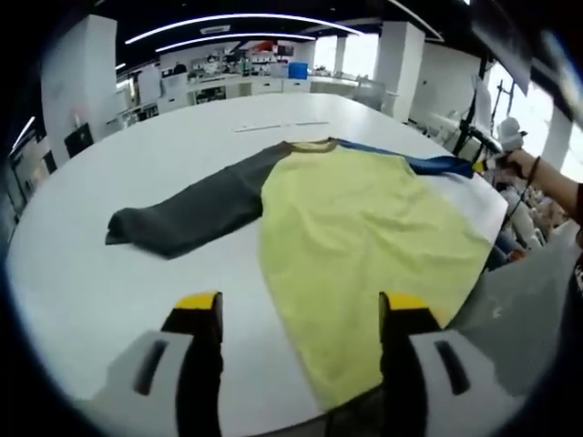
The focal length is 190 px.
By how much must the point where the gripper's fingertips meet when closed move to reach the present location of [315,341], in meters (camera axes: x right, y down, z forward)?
(0.018, 0.065, 0.021)

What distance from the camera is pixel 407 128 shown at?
0.698 metres

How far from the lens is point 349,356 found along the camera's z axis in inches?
5.27

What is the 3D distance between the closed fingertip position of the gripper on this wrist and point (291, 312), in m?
0.060

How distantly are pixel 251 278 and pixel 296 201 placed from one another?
124 mm

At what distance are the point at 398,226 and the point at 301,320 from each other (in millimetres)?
189

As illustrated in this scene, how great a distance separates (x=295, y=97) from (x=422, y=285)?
102.0cm

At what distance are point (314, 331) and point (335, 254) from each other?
0.302 ft

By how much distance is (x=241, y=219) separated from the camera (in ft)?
0.812

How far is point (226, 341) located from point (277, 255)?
0.360 feet

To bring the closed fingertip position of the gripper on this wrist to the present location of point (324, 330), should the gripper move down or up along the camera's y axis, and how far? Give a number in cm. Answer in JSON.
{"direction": "down", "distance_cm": 5.8}

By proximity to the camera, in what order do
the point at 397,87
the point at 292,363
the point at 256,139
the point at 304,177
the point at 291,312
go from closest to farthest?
the point at 292,363 < the point at 291,312 < the point at 304,177 < the point at 256,139 < the point at 397,87

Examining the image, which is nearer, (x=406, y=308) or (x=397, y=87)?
(x=406, y=308)

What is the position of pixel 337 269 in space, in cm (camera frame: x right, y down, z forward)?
(4.2, 6.1, 20.1)

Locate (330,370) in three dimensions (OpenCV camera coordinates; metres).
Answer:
(0.027, 0.137, 0.124)

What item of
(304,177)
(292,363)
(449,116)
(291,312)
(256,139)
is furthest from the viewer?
(449,116)

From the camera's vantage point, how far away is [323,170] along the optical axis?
0.340 meters

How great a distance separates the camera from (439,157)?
0.432m

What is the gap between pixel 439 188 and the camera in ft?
1.151

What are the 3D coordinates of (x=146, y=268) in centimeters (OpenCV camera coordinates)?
(-19.1, 6.8, 17.7)

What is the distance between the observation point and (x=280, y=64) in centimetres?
229.7

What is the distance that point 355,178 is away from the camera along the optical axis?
33.0 cm

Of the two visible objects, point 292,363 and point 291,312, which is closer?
point 292,363

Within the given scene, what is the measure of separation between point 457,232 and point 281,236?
300 mm

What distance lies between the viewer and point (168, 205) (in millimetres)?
251

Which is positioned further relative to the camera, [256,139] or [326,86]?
[326,86]

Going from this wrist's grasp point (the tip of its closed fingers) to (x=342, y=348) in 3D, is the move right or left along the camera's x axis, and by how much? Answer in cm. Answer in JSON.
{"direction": "right", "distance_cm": 4.2}
